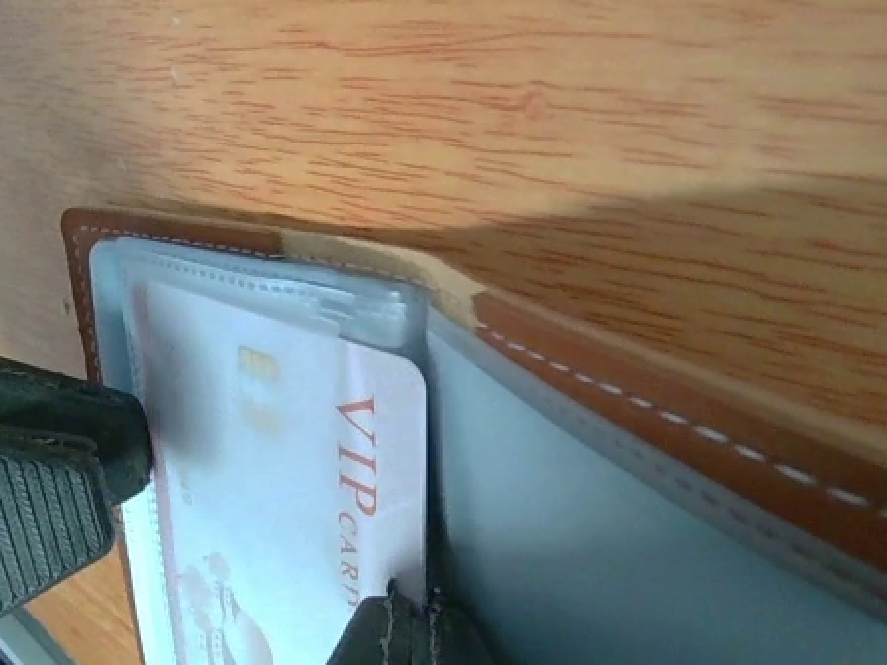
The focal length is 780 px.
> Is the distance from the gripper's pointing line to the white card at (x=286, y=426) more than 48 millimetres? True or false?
False.
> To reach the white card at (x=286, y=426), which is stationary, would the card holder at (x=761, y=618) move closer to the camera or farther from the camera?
farther
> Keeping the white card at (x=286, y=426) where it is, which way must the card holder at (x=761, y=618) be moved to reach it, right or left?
left
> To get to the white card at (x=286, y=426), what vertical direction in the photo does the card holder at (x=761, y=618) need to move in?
up
